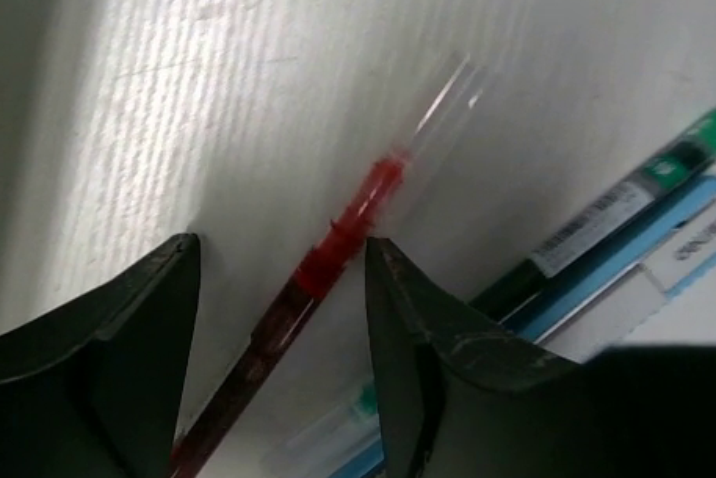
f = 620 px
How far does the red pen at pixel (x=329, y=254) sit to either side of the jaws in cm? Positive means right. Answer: 1.2
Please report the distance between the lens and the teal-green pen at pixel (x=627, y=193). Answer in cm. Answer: 14.5
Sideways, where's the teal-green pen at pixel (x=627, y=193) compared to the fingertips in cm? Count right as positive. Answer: 8.2
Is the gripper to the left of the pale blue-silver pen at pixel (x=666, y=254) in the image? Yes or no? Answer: yes
